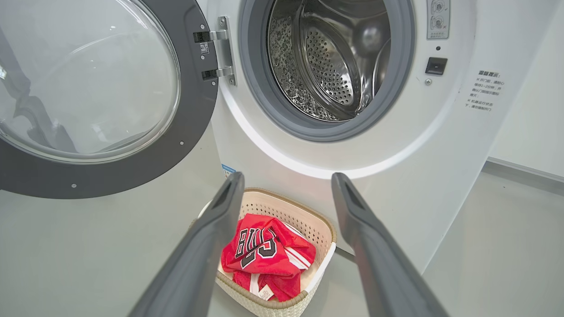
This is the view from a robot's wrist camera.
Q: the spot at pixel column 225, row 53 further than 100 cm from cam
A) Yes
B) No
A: B
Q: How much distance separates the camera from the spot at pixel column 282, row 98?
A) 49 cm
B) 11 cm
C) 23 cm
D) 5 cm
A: A
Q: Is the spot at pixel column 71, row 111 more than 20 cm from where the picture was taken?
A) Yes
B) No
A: A
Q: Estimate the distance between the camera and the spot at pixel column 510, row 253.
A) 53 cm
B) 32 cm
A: A
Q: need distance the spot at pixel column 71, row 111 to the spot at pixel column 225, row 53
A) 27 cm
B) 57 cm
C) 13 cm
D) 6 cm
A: A
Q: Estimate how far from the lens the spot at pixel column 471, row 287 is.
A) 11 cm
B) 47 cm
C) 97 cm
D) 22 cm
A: B
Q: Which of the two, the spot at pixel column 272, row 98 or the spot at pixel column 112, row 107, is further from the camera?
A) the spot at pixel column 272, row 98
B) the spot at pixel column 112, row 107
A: A
